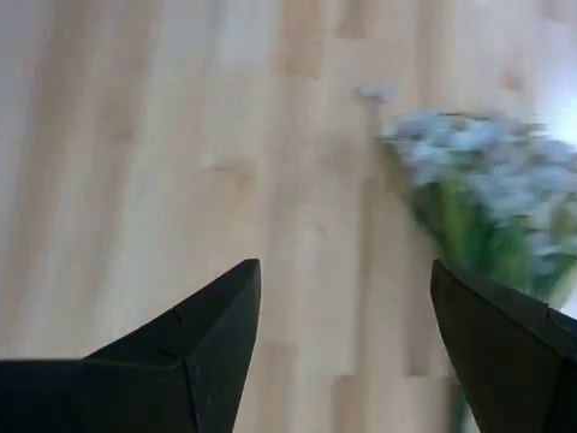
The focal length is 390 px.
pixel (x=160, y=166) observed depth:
11.7 inches.
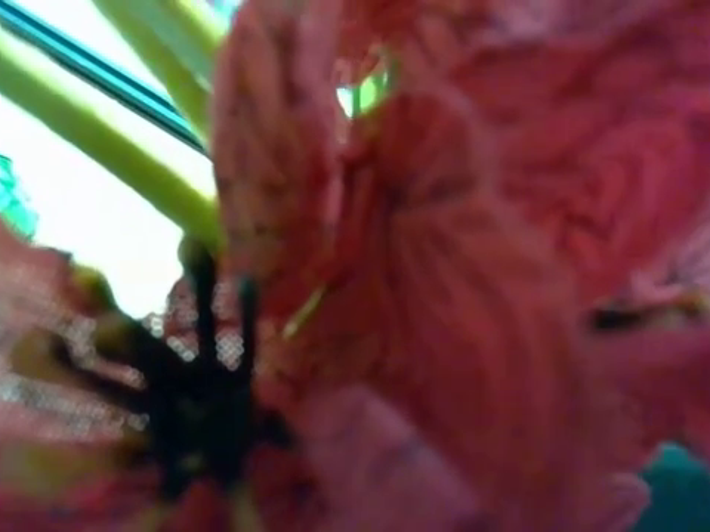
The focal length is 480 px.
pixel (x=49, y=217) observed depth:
12.3 inches.
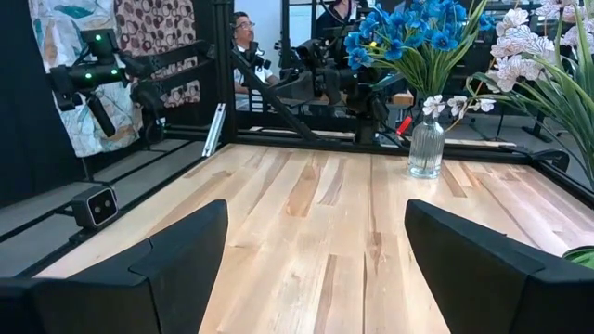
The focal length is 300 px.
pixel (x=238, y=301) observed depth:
12.1 inches.
